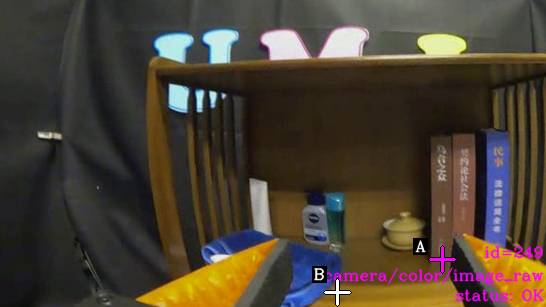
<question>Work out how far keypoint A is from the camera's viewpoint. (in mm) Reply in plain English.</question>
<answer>The camera is 510 mm from keypoint A.</answer>
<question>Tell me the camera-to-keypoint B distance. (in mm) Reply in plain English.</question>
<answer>Roughly 477 mm from the viewpoint.</answer>
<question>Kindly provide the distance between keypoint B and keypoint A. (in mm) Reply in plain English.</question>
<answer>They're about 195 mm apart.</answer>
